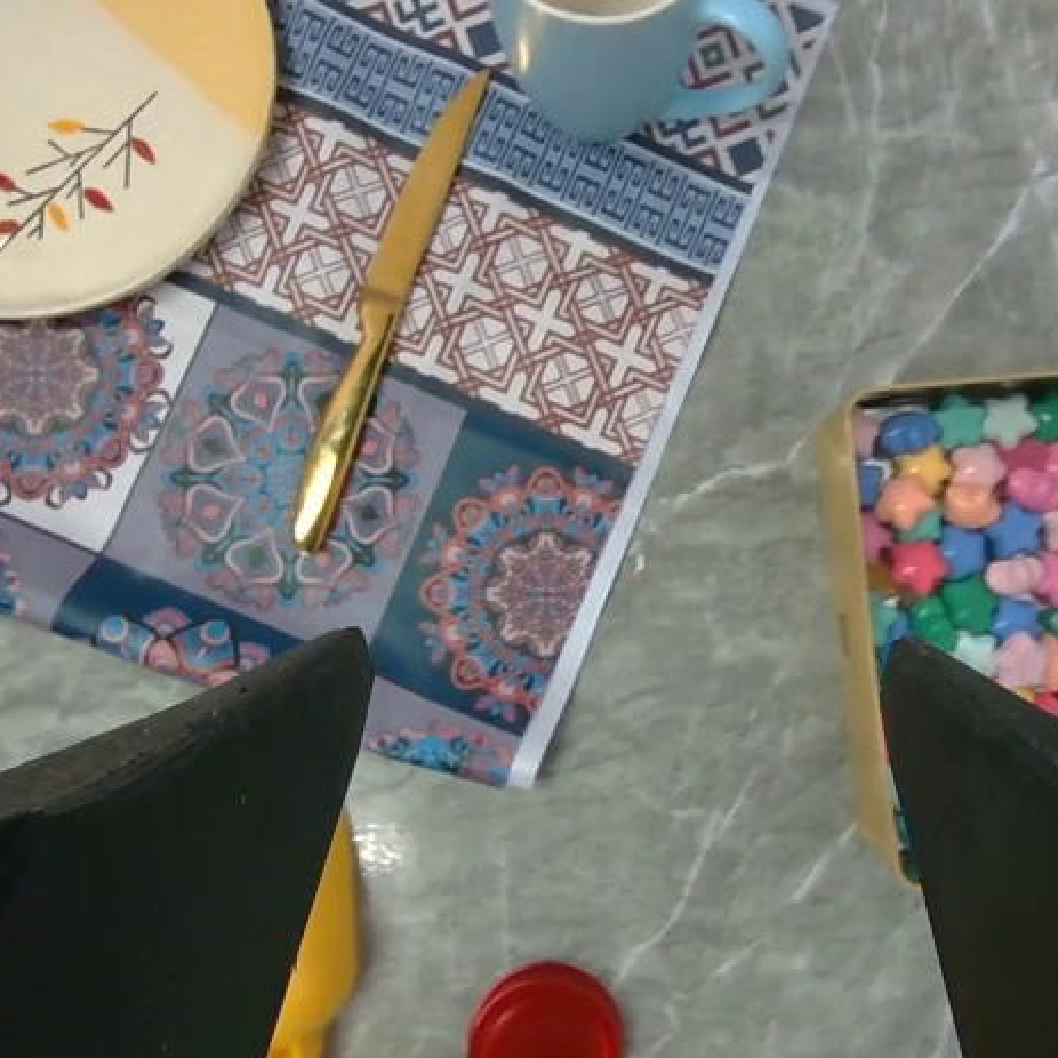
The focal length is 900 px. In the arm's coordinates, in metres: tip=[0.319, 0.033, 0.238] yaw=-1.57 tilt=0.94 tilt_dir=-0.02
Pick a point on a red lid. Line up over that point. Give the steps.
Red lid: at (549, 1027)
Spot straight below the gripper: (627, 623)
Error right in the image ≈ -0.030 m
Error up in the image ≈ -0.162 m
Image right, in the arm's axes = (cos(yaw), sin(yaw)) = (cos(-1.57), sin(-1.57)) = (0.001, -1.000)
Image up, in the arm's axes = (-sin(yaw), cos(yaw)) = (1.000, 0.001)
Move = error right * image right + error up * image up = -0.030 * (0.001, -1.000) + (-0.162) * (1.000, 0.001) = (-0.162, 0.030) m
Goal = tip + move = (0.319, 0.033) + (-0.162, 0.030) = (0.157, 0.063) m
Length of the move = sqrt((-0.162)^2 + 0.030^2) = 0.165 m
Lined up before the move (within 0.02 m)? 0.165 >= 0.02, so no
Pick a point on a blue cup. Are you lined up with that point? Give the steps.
Blue cup: at (599, 67)
Spot straight below the gripper: (627, 623)
Error right in the image ≈ -0.009 m
Error up in the image ≈ 0.198 m
Image right, in the arm's axes = (cos(yaw), sin(yaw)) = (cos(-1.57), sin(-1.57)) = (0.001, -1.000)
Image up, in the arm's axes = (-sin(yaw), cos(yaw)) = (1.000, 0.001)
Move = error right * image right + error up * image up = -0.009 * (0.001, -1.000) + 0.198 * (1.000, 0.001) = (0.198, 0.009) m
Goal = tip + move = (0.319, 0.033) + (0.198, 0.009) = (0.517, 0.042) m
Length of the move = sqrt(0.198^2 + 0.009^2) = 0.198 m
Lined up (within 0.02 m)? 0.198 >= 0.02, so no
